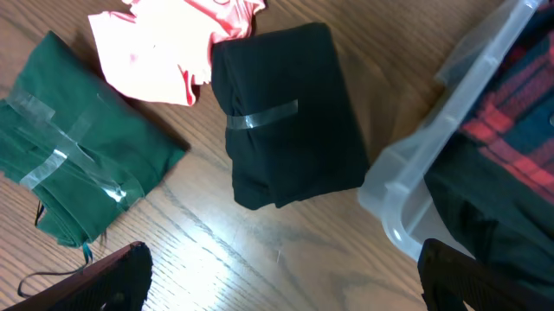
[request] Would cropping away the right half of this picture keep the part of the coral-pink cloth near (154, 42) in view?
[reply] yes
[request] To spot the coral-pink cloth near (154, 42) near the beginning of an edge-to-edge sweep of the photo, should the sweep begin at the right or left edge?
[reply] left
